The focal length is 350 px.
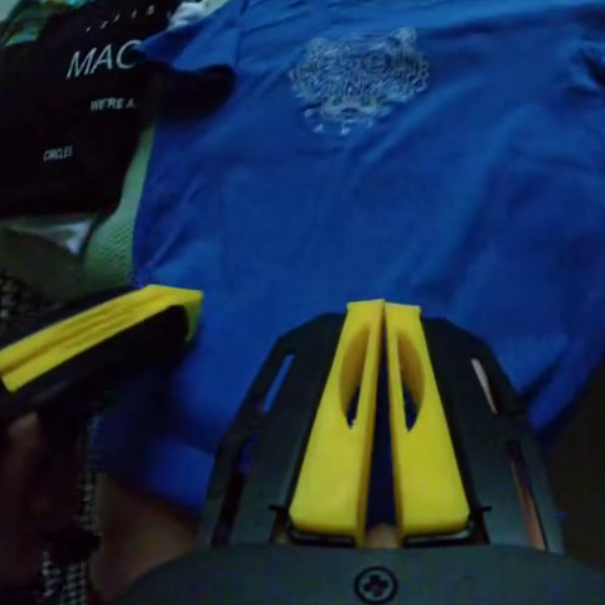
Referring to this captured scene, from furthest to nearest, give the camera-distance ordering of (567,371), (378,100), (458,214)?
(378,100), (458,214), (567,371)

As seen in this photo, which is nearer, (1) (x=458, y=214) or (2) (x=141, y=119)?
(1) (x=458, y=214)

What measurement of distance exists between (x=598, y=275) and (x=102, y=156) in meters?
0.56

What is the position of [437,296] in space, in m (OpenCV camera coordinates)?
(0.101, -0.005, 0.250)

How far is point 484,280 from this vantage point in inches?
9.44

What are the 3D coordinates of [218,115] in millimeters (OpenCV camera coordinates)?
(-107, -217, 386)

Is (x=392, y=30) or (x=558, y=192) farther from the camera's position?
(x=392, y=30)

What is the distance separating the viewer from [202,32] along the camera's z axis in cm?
42.9

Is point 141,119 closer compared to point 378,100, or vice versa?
point 378,100

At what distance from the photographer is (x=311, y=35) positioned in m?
0.37

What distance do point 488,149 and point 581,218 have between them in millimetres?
99

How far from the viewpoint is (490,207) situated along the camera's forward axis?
0.796ft

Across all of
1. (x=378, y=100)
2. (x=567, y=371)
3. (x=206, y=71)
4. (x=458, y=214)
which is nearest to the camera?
(x=567, y=371)

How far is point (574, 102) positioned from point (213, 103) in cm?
39.6

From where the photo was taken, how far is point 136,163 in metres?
0.43

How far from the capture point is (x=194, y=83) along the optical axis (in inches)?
15.45

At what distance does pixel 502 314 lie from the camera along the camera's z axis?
0.755 feet

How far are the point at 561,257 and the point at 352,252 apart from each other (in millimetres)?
168

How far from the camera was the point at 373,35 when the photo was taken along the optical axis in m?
0.33

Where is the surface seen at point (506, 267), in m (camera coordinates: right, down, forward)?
(0.151, -0.028, 0.233)

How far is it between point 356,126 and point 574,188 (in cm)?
20.3

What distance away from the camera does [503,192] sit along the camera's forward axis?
240 millimetres

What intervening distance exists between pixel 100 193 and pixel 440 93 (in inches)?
16.73
